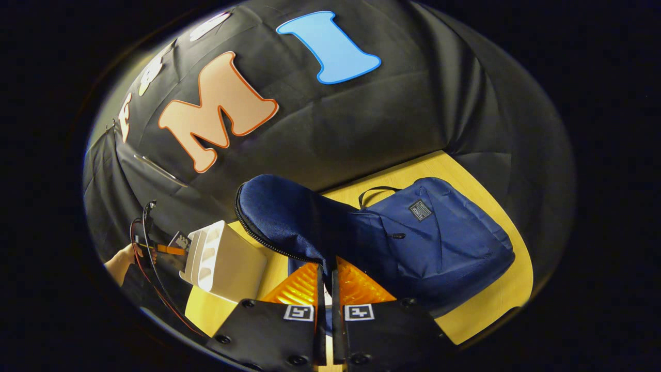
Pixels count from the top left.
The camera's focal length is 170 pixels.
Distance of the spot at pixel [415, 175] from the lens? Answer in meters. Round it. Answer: approximately 0.42 m
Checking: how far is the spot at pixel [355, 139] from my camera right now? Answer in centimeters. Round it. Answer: approximately 42 cm
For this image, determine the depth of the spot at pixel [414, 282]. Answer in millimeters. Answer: approximately 191 mm
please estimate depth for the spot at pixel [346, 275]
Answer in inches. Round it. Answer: approximately 4 in
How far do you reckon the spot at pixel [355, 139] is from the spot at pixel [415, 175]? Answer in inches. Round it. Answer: approximately 8 in
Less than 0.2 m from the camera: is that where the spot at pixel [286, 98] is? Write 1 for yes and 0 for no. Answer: 0
